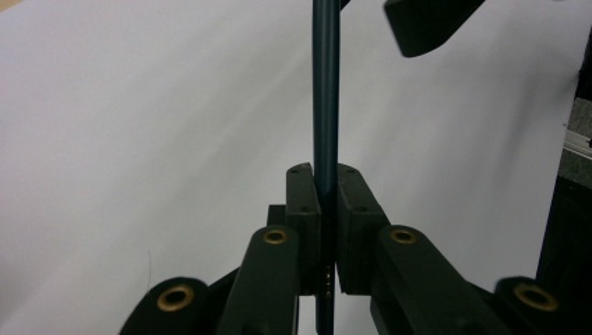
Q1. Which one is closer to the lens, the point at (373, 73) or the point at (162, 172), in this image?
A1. the point at (162, 172)

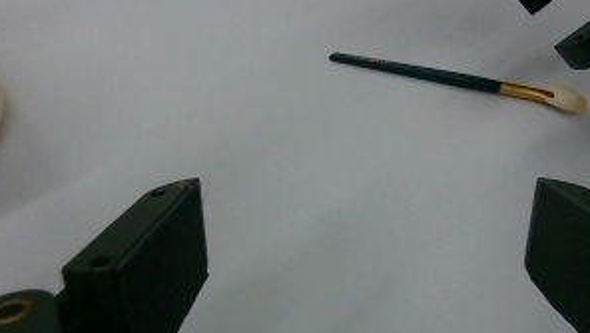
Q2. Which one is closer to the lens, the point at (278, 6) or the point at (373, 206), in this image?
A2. the point at (373, 206)

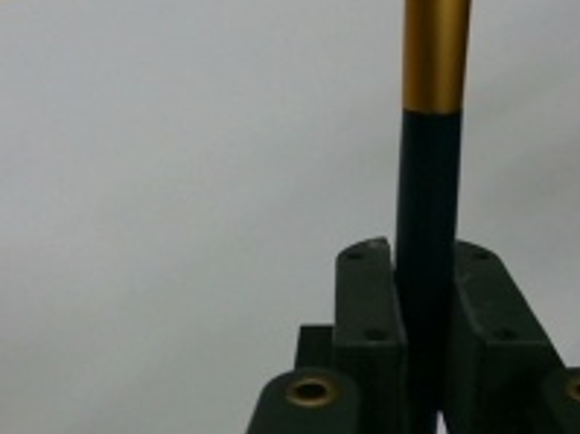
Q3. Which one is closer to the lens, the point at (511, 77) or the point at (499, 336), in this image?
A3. the point at (499, 336)

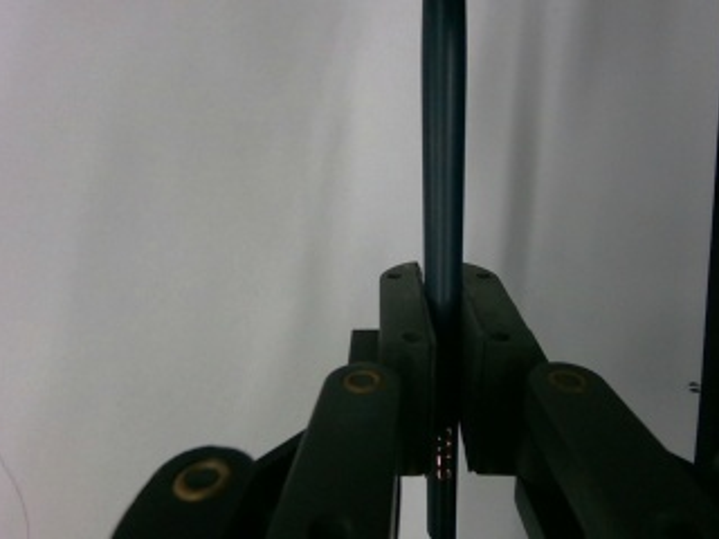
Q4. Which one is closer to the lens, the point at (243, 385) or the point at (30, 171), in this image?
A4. the point at (243, 385)

